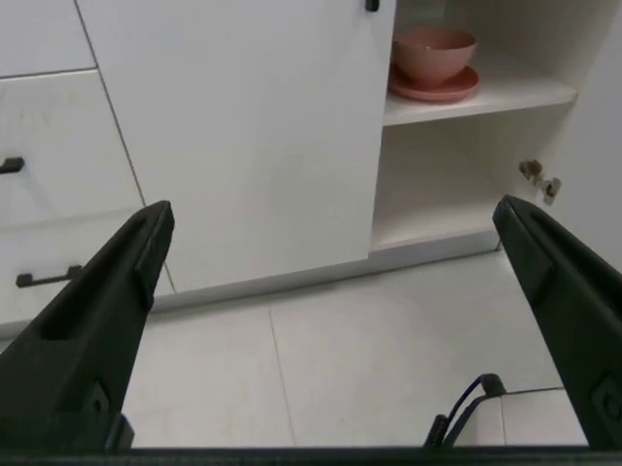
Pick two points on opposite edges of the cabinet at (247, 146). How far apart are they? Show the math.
Actual span ~ 37.8 cm
Opposite edges: (127, 146), (379, 146)
Apparent span = 379 - 127 = 252 px
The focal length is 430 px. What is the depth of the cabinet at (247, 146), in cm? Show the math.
Distance = focal length * actual span / apparent span = 430 * 37.8 / 252 = 64.5 cm
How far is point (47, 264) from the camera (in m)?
0.683
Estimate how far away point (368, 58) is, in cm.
59.4
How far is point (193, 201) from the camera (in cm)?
66.6
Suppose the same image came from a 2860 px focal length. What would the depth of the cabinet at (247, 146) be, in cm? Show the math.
Distance = focal length * actual span / apparent span = 2860 * 37.8 / 252 = 429.0 cm
